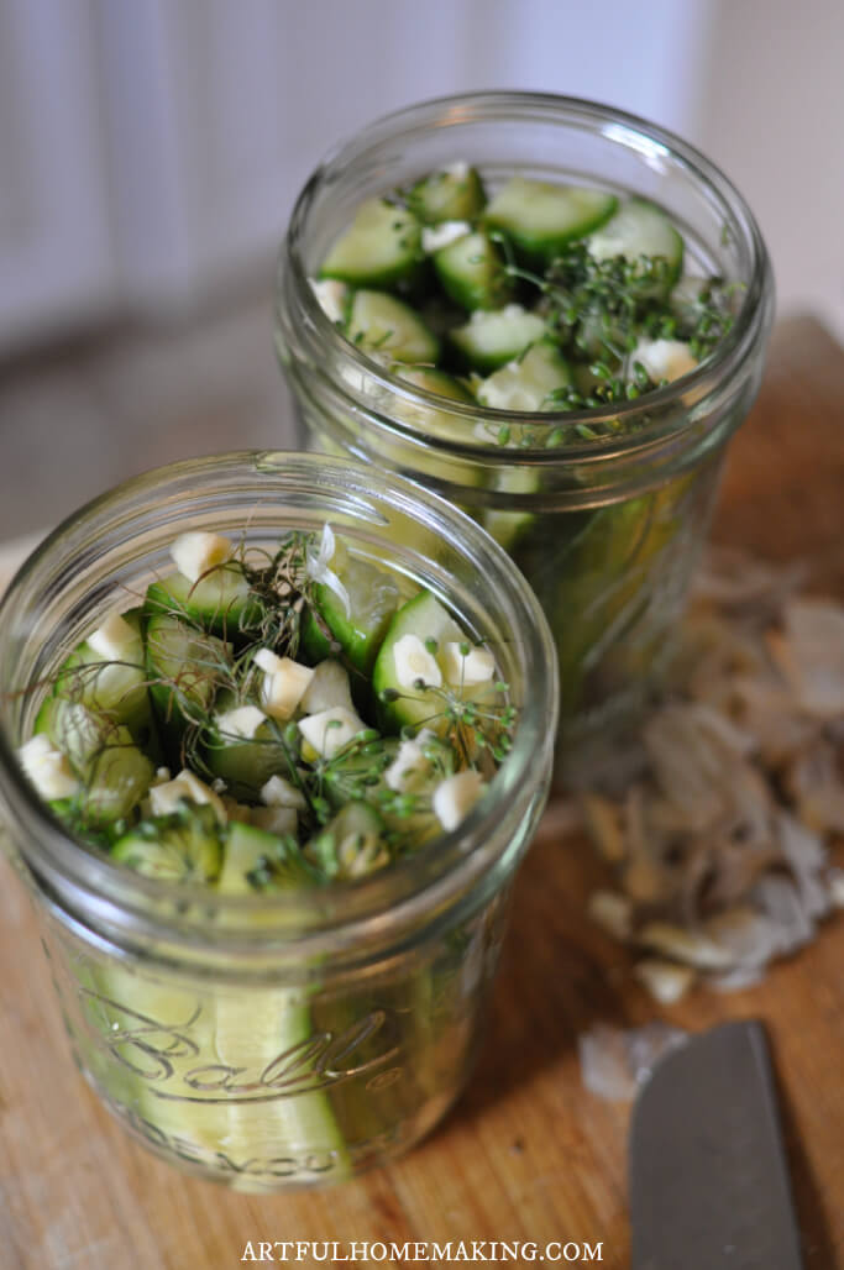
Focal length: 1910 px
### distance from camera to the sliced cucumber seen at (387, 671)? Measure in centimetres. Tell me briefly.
29.1 centimeters or so.

